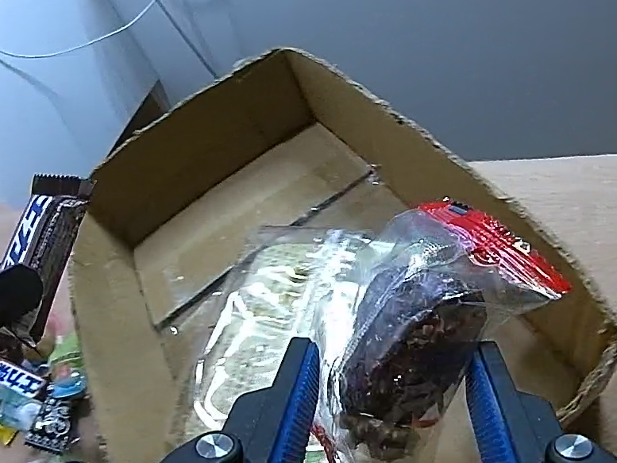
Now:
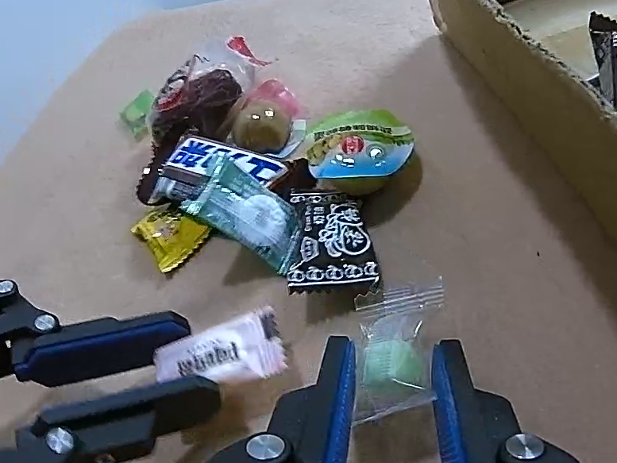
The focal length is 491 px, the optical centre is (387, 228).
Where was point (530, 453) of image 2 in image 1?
on the gripper
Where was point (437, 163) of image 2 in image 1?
hidden
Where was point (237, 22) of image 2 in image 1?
hidden
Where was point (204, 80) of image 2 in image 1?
hidden
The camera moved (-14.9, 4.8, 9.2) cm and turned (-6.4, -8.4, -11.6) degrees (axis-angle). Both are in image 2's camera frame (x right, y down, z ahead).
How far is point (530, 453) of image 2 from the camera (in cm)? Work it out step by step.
In image 1: it moves with the camera, so can't triangulate
Estimated depth: about 7.5 cm
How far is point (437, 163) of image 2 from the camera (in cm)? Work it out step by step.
In image 1: hidden, so can't triangulate
Estimated depth: about 18.0 cm
